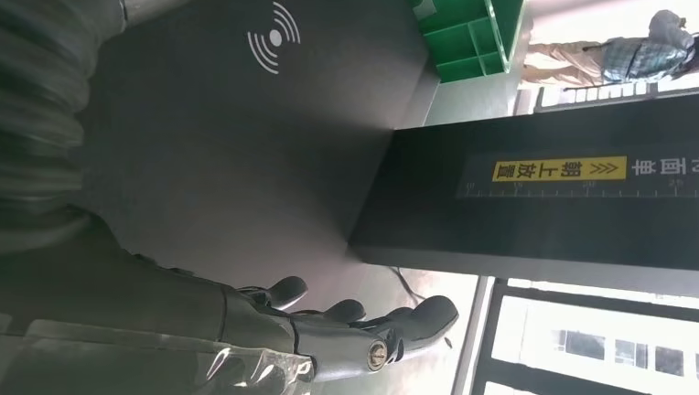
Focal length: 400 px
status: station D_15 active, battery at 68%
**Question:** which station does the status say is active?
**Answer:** D_15

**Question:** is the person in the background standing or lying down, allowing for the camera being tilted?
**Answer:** standing

**Question:** How far would I have to move to get from the yellow label at (559, 169) to point (274, 83) in a straight line?
**Answer:** 0.214 m.

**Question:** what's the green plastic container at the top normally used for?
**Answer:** it's normally used for holding or carrying things.

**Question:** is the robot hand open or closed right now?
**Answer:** it's open, with its fingers stretched out and not gripping anything.

**Question:** In the actual world, point (551, 242) is how far from point (262, 260)?
**Answer:** 0.192 m.

